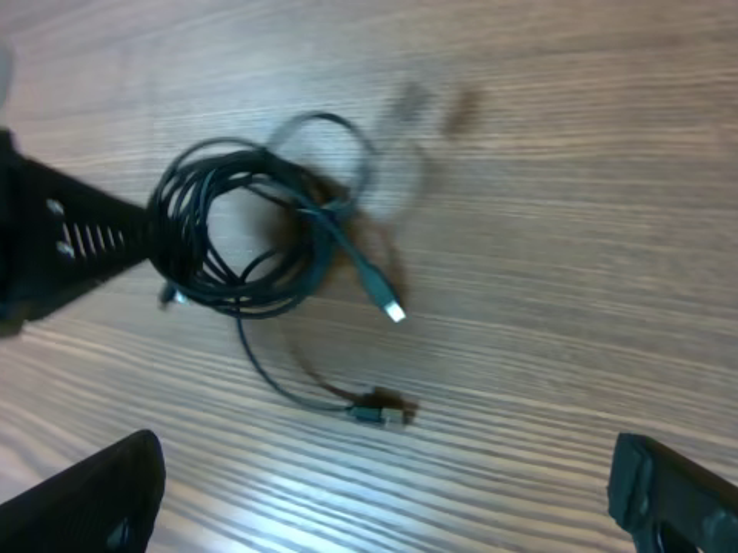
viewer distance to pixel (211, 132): 34.9 cm
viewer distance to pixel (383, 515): 27.5 cm
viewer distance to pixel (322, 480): 29.5 cm
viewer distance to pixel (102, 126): 40.9 cm
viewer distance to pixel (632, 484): 8.8 cm
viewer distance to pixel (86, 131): 41.9 cm
